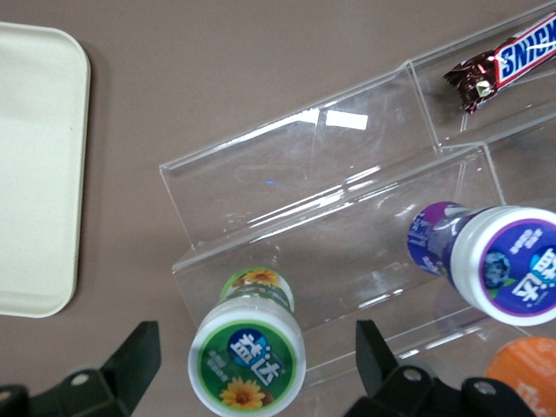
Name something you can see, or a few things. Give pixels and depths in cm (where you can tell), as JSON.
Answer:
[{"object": "green gum", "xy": [249, 356], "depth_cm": 15.1}, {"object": "purple gum", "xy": [499, 256], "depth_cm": 15.0}, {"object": "clear plastic steps", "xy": [331, 225]}]

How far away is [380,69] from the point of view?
12.17 inches

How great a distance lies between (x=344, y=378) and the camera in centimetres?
32.5

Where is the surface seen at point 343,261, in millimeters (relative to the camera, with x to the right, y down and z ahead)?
(59, 50, 319)

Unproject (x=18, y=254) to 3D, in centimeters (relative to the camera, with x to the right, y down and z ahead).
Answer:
(-25.2, 4.3, 31.7)

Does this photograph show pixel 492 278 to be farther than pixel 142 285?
No

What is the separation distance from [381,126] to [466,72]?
7.8 centimetres

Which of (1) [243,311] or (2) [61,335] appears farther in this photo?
(2) [61,335]

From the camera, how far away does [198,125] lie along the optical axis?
313 mm

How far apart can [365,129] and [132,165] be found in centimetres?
22.2

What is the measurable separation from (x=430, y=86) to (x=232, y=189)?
208mm

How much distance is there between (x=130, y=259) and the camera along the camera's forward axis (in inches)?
12.60

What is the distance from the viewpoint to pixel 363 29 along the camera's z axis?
30.7 centimetres

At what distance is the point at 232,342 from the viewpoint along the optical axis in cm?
15.2

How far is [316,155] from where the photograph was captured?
1.030 ft

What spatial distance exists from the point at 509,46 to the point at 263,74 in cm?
20.2

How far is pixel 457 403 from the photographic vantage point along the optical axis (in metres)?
0.091

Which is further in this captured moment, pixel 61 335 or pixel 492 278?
pixel 61 335
